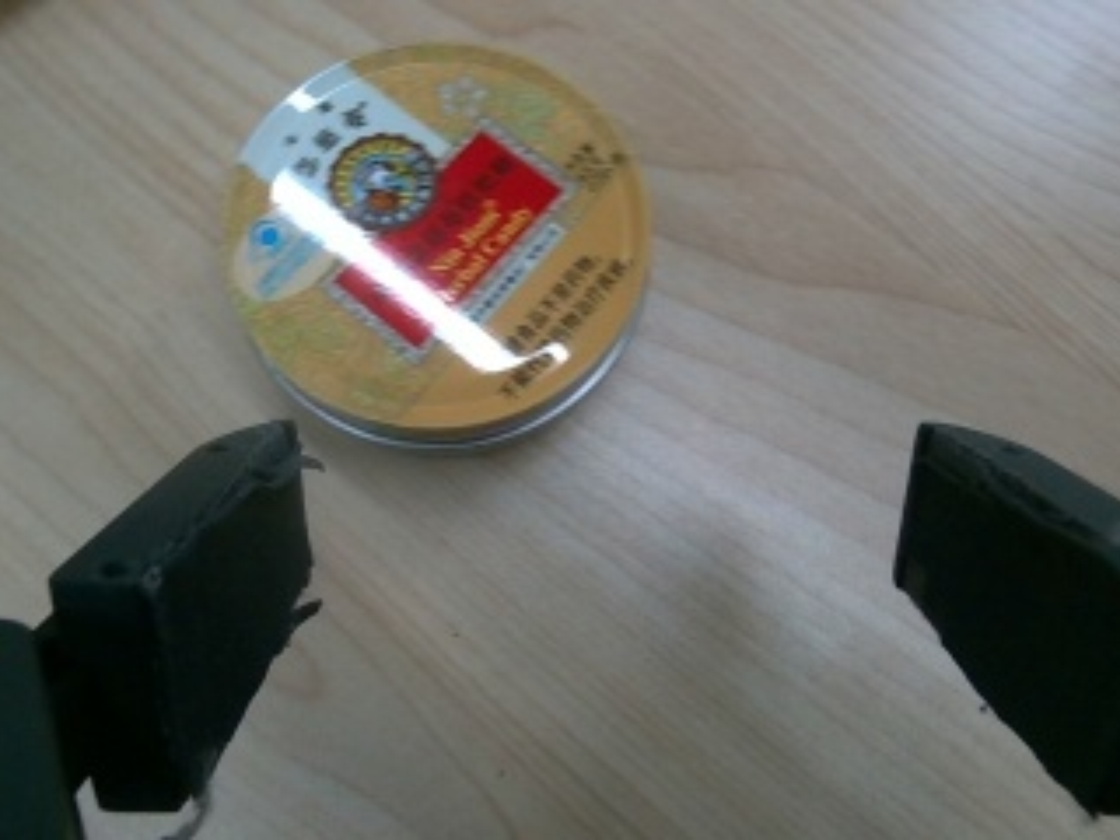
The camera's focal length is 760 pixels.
- Jaw opening for the round tin?
- About 6.7 centimeters.
- Depth reading at the round tin?
- About 12.1 centimeters.
